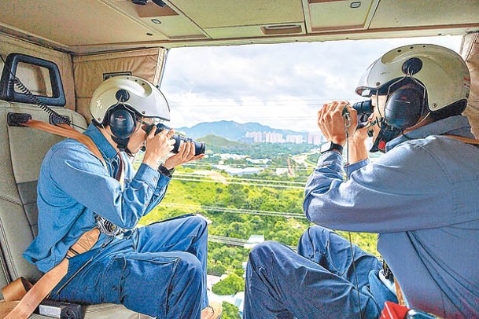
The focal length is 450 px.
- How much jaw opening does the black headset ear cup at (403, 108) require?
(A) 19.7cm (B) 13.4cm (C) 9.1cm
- (C) 9.1cm
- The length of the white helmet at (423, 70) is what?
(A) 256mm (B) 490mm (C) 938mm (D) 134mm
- (A) 256mm
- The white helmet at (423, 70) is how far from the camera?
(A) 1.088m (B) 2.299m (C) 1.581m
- (A) 1.088m
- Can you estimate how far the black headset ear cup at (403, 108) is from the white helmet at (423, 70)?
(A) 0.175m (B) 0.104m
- (B) 0.104m
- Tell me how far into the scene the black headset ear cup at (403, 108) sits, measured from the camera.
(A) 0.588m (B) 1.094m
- (B) 1.094m
